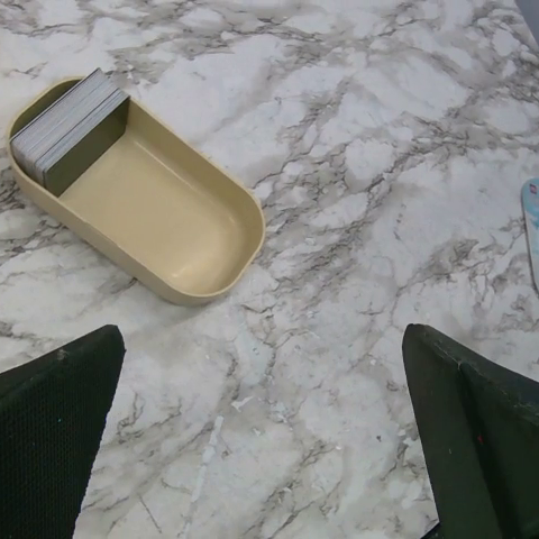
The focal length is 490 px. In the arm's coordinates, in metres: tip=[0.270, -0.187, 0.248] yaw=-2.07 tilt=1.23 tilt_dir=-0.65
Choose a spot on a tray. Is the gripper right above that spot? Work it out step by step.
Tray: pixel (182, 213)
Going straight down, the gripper lands at: (144, 394)
Offset right in the picture ≈ 0.017 m
Offset up in the picture ≈ 0.145 m
Picture right, in the arm's axes = (cos(yaw), sin(yaw)) = (cos(-2.07), sin(-2.07)) = (-0.479, -0.878)
Picture up, in the arm's axes = (-sin(yaw), cos(yaw)) = (0.878, -0.479)
Move = offset right × picture right + offset up × picture up = 0.017 × (-0.479, -0.878) + 0.145 × (0.878, -0.479) = (0.119, -0.084) m
Goal = tip + move = (0.270, -0.187) + (0.119, -0.084) = (0.389, -0.271) m
Length of the move = √(0.119² + (-0.084)²) = 0.146 m
Lined up (within 0.02 m)? 0.146 ≥ 0.02, so no
